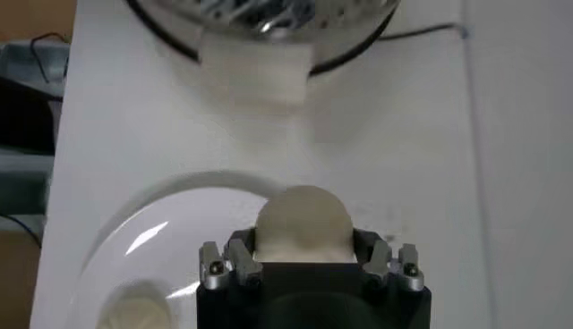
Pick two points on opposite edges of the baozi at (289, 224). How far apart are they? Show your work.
Real size ≈ 7.4 cm
Edges: (255, 224), (352, 224)
Size in pixels = 352 − 255 = 97 px
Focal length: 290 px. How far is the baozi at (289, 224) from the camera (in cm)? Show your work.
Distance from the camera = focal length × real size / size in pixels = 290 × 7.4 / 97 = 22.1 cm
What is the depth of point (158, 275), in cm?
36.1
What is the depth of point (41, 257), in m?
0.35
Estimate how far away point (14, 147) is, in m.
0.76
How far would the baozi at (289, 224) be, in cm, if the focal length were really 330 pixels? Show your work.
Distance from the camera = focal length × real size / size in pixels = 330 × 7.4 / 97 = 25.2 cm
